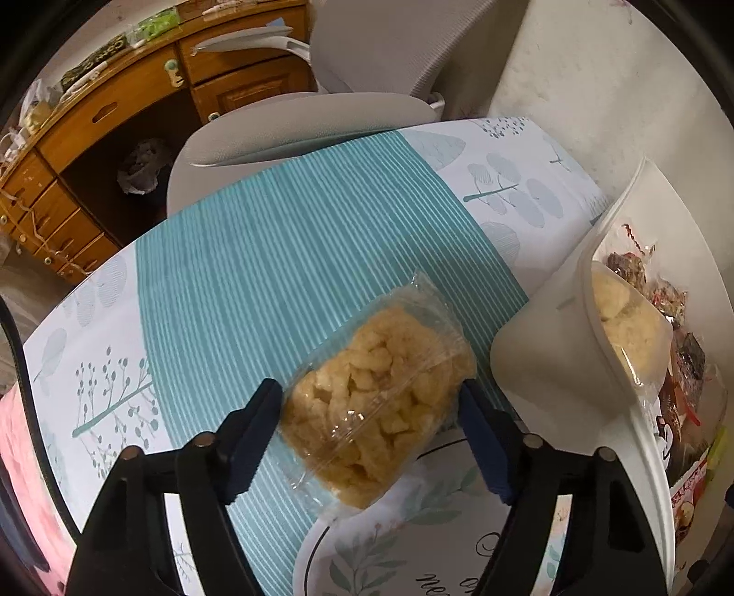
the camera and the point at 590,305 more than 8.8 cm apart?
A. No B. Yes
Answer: A.
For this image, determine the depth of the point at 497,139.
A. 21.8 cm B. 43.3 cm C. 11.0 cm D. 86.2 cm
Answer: A.
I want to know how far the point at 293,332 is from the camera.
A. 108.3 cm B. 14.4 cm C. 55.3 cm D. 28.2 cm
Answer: B.
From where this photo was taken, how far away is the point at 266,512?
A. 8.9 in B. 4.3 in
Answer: B.
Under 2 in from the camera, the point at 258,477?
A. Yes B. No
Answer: B.
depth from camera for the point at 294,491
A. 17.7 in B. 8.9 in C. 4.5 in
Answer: C.
